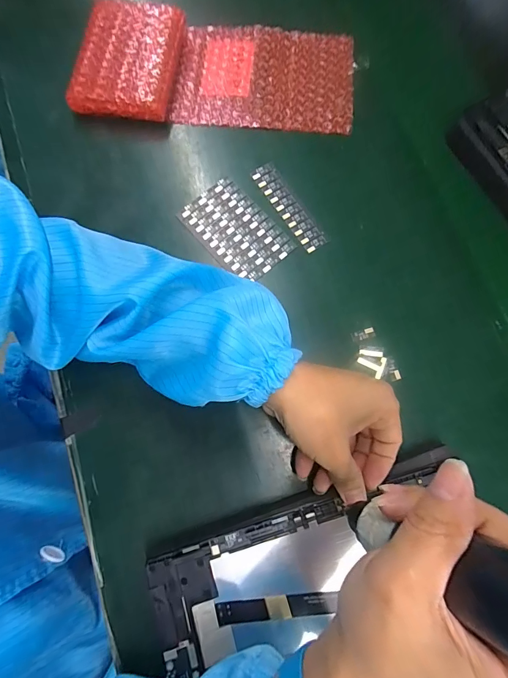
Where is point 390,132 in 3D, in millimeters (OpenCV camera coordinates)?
(137, -206, 355)

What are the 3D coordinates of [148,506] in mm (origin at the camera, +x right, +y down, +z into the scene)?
(-85, 135, 285)

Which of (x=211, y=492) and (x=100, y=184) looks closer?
(x=211, y=492)

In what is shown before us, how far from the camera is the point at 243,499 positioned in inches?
11.40

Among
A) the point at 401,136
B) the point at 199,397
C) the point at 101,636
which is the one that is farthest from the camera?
the point at 401,136

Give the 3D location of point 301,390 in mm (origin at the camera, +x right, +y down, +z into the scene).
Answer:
(30, 33, 224)

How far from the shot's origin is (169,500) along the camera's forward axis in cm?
28.8

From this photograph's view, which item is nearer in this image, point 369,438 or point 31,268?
point 31,268

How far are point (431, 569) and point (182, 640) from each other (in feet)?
0.631

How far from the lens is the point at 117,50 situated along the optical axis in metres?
0.348

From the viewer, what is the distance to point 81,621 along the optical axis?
0.965 ft

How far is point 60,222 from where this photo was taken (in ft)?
0.815

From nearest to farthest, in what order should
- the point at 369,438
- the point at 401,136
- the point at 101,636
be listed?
the point at 369,438 < the point at 101,636 < the point at 401,136

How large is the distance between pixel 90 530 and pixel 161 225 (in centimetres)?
26.4

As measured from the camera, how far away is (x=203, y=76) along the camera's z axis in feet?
1.205

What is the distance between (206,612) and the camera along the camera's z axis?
24.4cm

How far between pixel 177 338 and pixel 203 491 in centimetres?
14.3

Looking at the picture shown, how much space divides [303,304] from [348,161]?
0.509 ft

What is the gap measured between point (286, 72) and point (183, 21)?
0.389 ft

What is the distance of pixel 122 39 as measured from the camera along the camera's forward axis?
35.0 centimetres

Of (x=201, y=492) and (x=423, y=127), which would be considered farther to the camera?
(x=423, y=127)

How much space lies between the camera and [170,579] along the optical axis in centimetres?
24.6

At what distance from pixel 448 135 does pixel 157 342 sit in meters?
0.343
